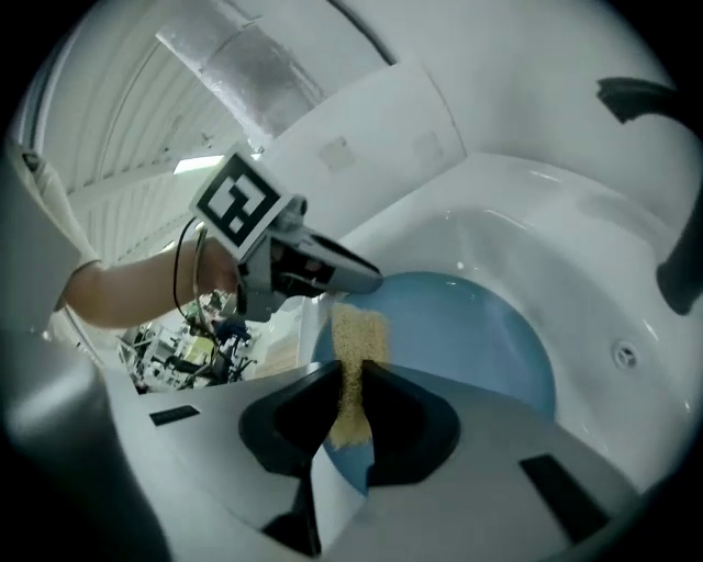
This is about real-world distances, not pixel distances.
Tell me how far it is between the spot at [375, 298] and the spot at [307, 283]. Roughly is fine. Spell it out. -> Three inches.
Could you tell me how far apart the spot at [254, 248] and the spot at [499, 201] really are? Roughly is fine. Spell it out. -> Ten inches.
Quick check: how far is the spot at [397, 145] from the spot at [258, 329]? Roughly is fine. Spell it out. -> One hundred twenty-two inches.
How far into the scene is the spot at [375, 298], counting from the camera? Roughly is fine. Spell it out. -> Seven inches.
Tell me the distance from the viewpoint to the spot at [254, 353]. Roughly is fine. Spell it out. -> Ninety inches.
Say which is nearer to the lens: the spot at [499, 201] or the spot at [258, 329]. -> The spot at [499, 201].
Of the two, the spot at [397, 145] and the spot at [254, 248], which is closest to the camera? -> The spot at [254, 248].
